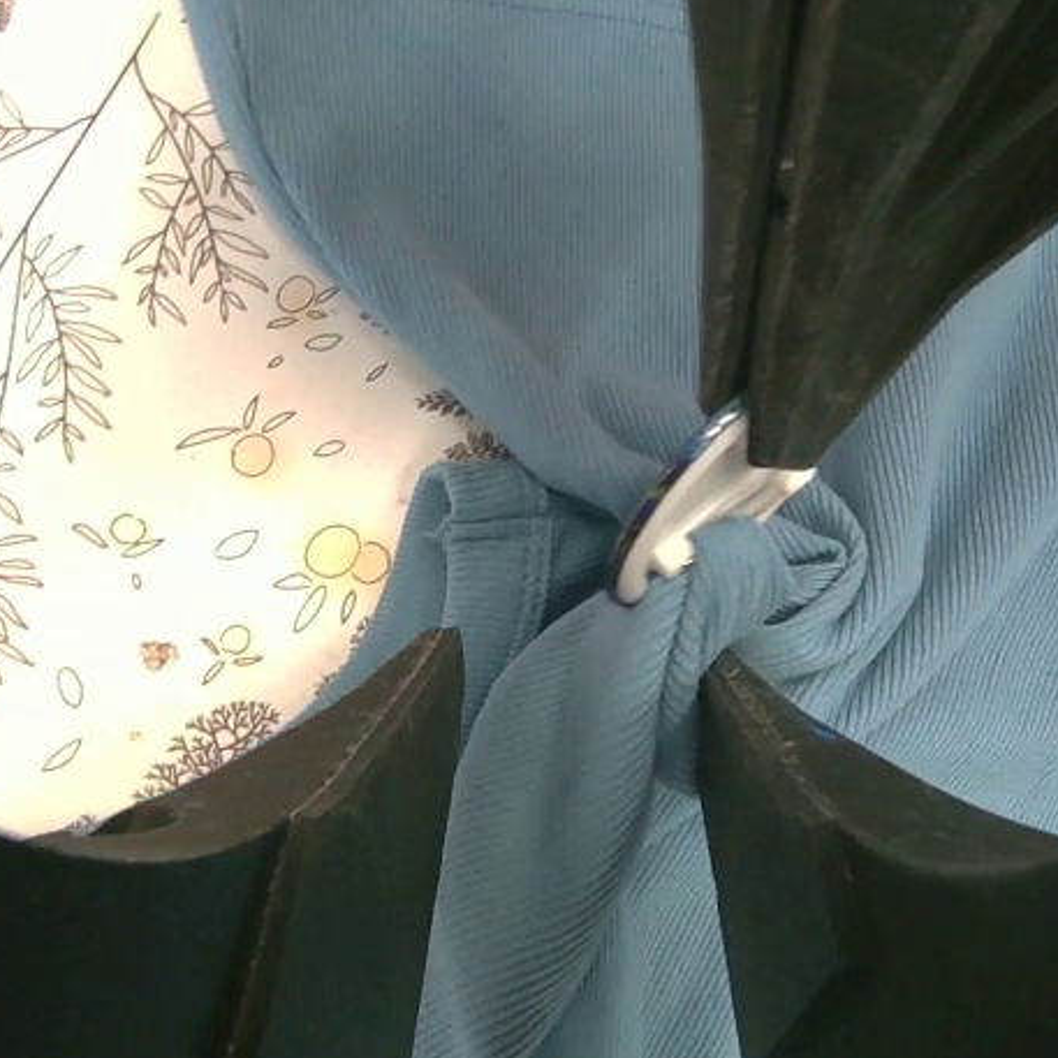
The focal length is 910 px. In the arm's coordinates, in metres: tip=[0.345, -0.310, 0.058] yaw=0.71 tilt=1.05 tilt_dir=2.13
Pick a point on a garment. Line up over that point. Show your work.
Garment: at (1045, 582)
Going straight down, the gripper lands at: (573, 655)
Error right in the image: about 0.122 m
Error up in the image: about 0.019 m
Image right, in the arm's axes = (cos(yaw), sin(yaw)) = (cos(0.71), sin(0.71)) = (0.758, 0.652)
Image up, in the arm's axes = (-sin(yaw), cos(yaw)) = (-0.652, 0.758)
Move = error right * image right + error up * image up = 0.122 * (0.758, 0.652) + 0.019 * (-0.652, 0.758) = (0.080, 0.094) m
Goal = tip + move = (0.345, -0.310) + (0.080, 0.094) = (0.425, -0.216) m
Distance to move = sqrt(0.080^2 + 0.094^2) = 0.123 m
Lined up already (within 0.02 m)? 0.123 >= 0.02, so no
